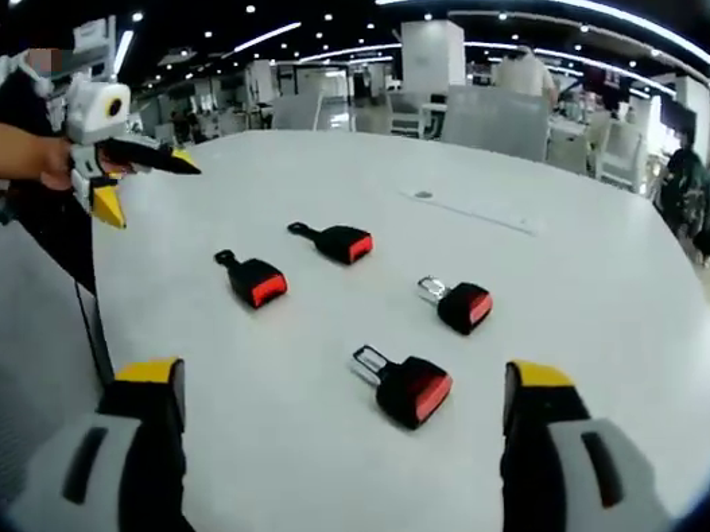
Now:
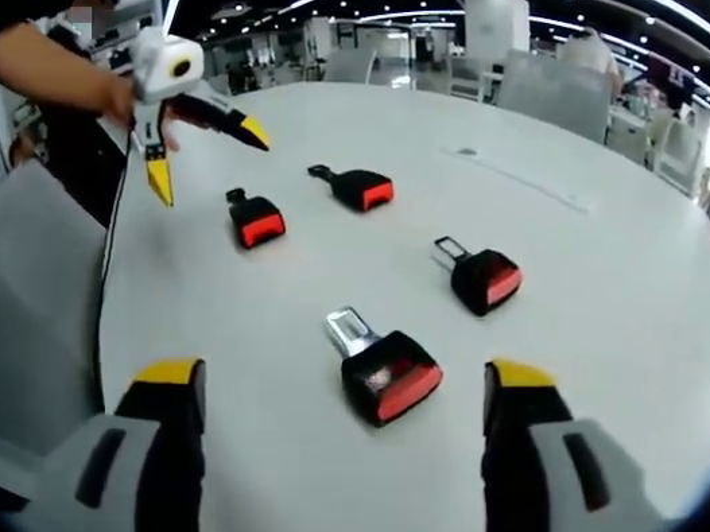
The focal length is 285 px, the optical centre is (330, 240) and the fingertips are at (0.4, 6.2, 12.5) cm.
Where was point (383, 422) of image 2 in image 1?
[418, 424]
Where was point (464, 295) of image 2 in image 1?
[449, 321]
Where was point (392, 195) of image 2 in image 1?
[372, 247]
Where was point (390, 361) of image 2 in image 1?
[415, 376]
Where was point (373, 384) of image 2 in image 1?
[407, 395]
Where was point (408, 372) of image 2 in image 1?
[430, 382]
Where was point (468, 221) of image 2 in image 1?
[438, 259]
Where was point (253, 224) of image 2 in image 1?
[260, 286]
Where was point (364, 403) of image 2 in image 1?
[399, 413]
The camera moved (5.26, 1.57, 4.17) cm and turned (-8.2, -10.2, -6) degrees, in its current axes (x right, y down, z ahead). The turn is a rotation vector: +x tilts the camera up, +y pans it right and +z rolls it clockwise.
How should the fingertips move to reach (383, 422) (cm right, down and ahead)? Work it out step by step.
Same point in image 1: (418, 424)
Lens distortion: too large to triangulate
Estimated depth ≈ 13.2 cm
Right of the camera ≈ 2.9 cm
Down from the camera ≈ 10.0 cm
From the fingertips = (right, down, depth) - fingertips = (2.9, 10.0, 13.2) - (0.4, 6.2, 12.5) = (2.5, 3.8, 0.7) cm
Between the fingers? no
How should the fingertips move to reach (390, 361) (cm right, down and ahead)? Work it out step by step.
Same point in image 1: (415, 376)
Lens distortion: too large to triangulate
Estimated depth ≈ 14.5 cm
Right of the camera ≈ 3.3 cm
Down from the camera ≈ 6.7 cm
From the fingertips = (right, down, depth) - fingertips = (3.3, 6.7, 14.5) - (0.4, 6.2, 12.5) = (2.9, 0.5, 2.0) cm
Between the fingers? no
